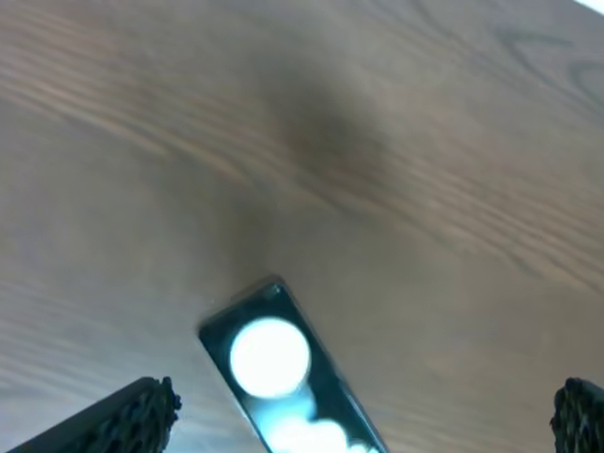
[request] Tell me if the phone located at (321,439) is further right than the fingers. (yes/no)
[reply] no
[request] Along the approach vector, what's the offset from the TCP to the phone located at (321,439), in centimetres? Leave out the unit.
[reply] 15.9
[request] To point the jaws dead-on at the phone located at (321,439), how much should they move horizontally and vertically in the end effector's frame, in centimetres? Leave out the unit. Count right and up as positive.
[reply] -3.2, -19.7
